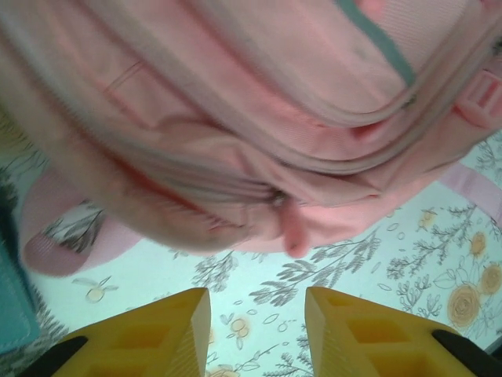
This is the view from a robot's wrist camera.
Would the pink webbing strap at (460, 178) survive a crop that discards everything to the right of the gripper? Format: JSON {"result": "no"}
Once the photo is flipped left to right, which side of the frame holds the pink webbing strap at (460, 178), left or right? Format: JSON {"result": "left"}
